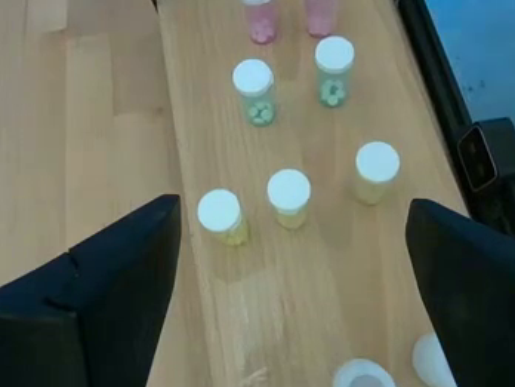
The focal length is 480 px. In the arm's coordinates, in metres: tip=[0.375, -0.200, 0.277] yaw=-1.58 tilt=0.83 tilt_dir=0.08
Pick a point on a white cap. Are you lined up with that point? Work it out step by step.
White cap: pixel (378, 157)
Spot straight below the gripper: (302, 330)
Gap right in the picture ≈ 0.051 m
Gap up in the picture ≈ 0.091 m
Picture right, in the arm's axes = (cos(yaw), sin(yaw)) = (cos(-1.58), sin(-1.58)) = (-0.009, -1.000)
Picture up, in the arm's axes = (-sin(yaw), cos(yaw)) = (1.000, -0.009)
Move = gap right × picture right + gap up × picture up = 0.051 × (-0.009, -1.000) + 0.091 × (1.000, -0.009) = (0.091, -0.052) m
Goal = tip + move = (0.375, -0.200) + (0.091, -0.052) = (0.466, -0.252) m
Length of the move = √(0.091² + (-0.052)²) = 0.105 m
Lined up (within 0.02 m)? 0.105 ≥ 0.02, so no
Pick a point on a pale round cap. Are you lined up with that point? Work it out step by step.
Pale round cap: pixel (221, 209)
Spot straight below the gripper: (302, 330)
Gap right in the picture ≈ -0.047 m
Gap up in the picture ≈ 0.063 m
Picture right, in the arm's axes = (cos(yaw), sin(yaw)) = (cos(-1.58), sin(-1.58)) = (-0.009, -1.000)
Picture up, in the arm's axes = (-sin(yaw), cos(yaw)) = (1.000, -0.009)
Move = gap right × picture right + gap up × picture up = -0.047 × (-0.009, -1.000) + 0.063 × (1.000, -0.009) = (0.063, 0.046) m
Goal = tip + move = (0.375, -0.200) + (0.063, 0.046) = (0.438, -0.154) m
Length of the move = √(0.063² + 0.046²) = 0.078 m
Lined up (within 0.02 m)? 0.078 ≥ 0.02, so no
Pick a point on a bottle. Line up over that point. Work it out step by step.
Bottle: pixel (335, 49)
Spot straight below the gripper: (302, 330)
Gap right in the picture ≈ 0.030 m
Gap up in the picture ≈ 0.172 m
Picture right, in the arm's axes = (cos(yaw), sin(yaw)) = (cos(-1.58), sin(-1.58)) = (-0.009, -1.000)
Picture up, in the arm's axes = (-sin(yaw), cos(yaw)) = (1.000, -0.009)
Move = gap right × picture right + gap up × picture up = 0.030 × (-0.009, -1.000) + 0.172 × (1.000, -0.009) = (0.172, -0.032) m
Goal = tip + move = (0.375, -0.200) + (0.172, -0.032) = (0.547, -0.232) m
Length of the move = √(0.172² + (-0.032)²) = 0.175 m
Already lined up (within 0.02 m)? 0.175 ≥ 0.02, so no
